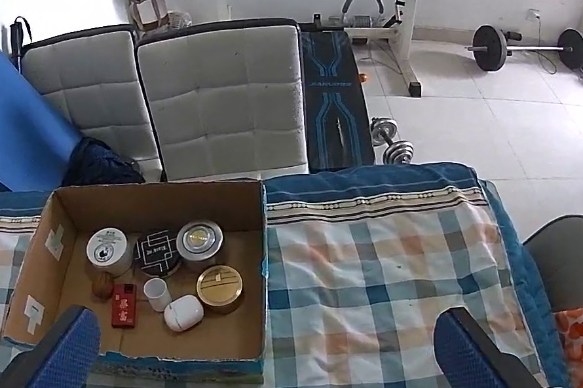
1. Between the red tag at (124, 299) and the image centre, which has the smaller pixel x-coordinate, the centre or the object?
the object
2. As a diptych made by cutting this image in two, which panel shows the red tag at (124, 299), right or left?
left
